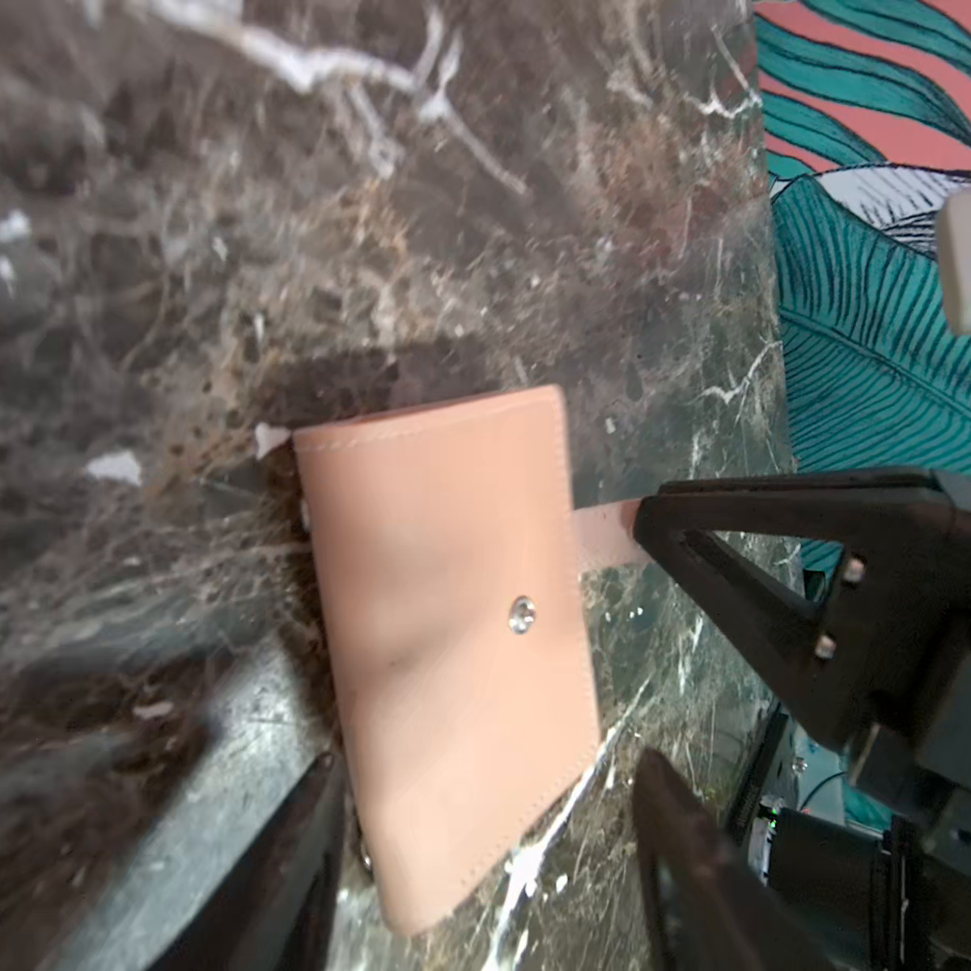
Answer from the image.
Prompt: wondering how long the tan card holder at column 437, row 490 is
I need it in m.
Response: 0.104

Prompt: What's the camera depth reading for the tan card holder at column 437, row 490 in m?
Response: 0.120

